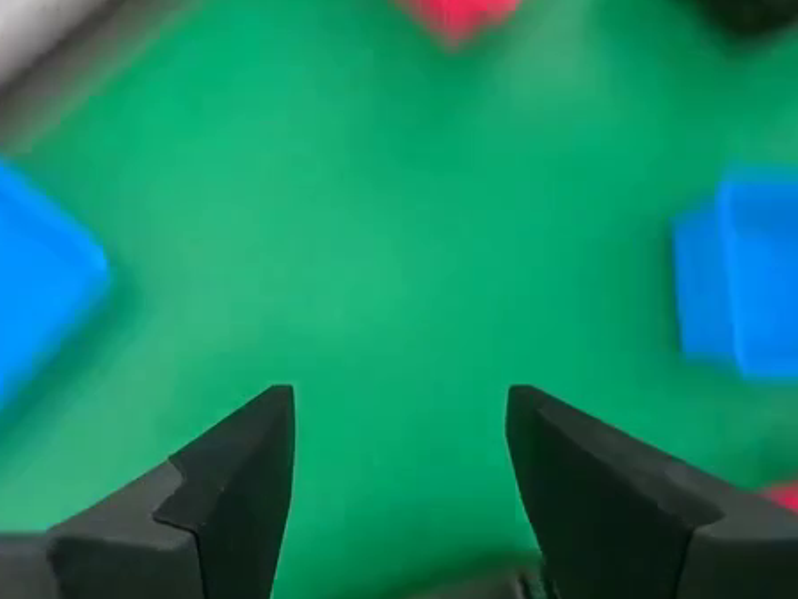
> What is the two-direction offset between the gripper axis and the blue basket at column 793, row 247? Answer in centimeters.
29.3 centimeters to the right, 3.9 centimeters down.
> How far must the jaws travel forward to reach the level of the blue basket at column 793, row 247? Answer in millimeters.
285 millimeters.
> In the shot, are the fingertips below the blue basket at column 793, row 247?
Yes.
